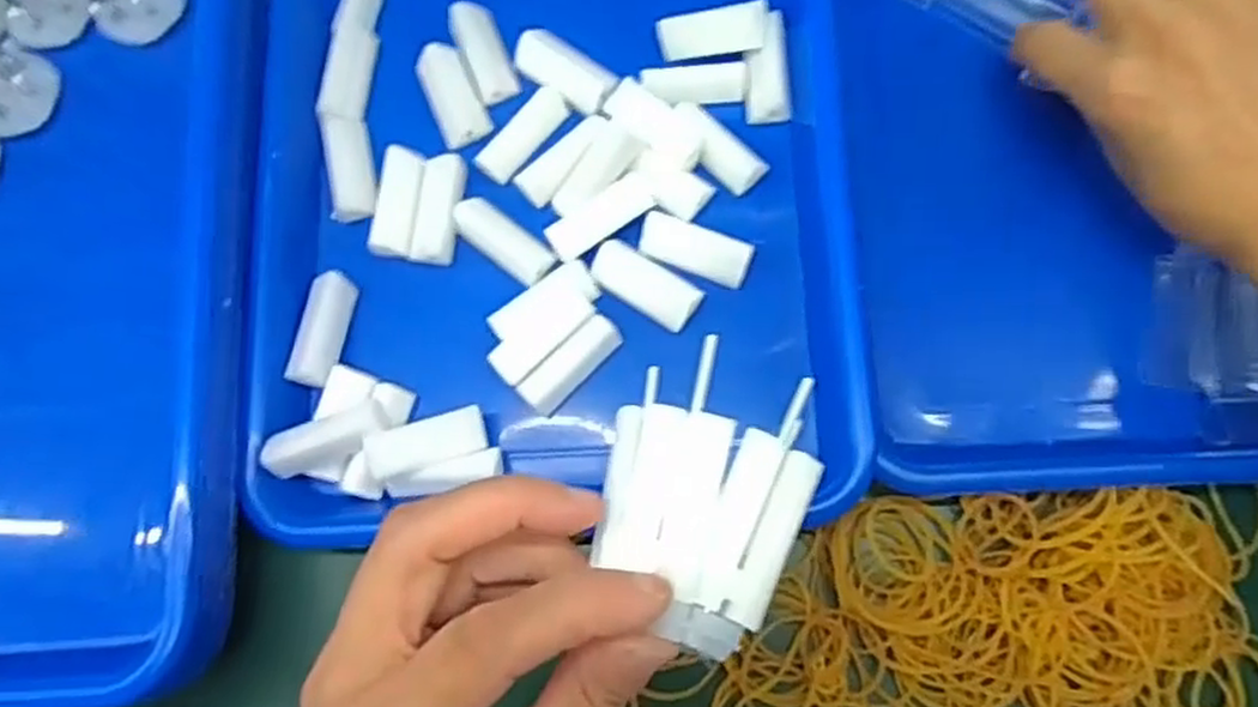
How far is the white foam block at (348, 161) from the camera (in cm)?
39.0
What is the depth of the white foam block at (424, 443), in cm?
34.4
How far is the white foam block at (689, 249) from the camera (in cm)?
36.6
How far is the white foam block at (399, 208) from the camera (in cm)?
38.1
